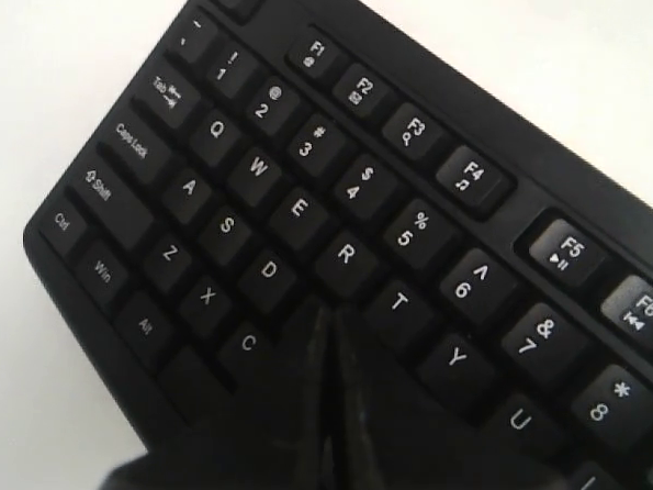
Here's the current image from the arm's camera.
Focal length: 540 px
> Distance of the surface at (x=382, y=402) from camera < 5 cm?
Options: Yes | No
No
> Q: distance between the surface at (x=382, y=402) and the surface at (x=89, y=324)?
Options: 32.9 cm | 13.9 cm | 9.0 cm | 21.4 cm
13.9 cm
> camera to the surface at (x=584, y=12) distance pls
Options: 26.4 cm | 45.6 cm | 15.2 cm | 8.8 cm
15.2 cm
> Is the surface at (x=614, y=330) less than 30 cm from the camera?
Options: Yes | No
Yes
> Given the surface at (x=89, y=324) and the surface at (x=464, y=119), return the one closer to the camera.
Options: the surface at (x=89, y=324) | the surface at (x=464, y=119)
the surface at (x=464, y=119)
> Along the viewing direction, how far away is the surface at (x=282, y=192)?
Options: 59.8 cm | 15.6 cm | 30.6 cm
15.6 cm
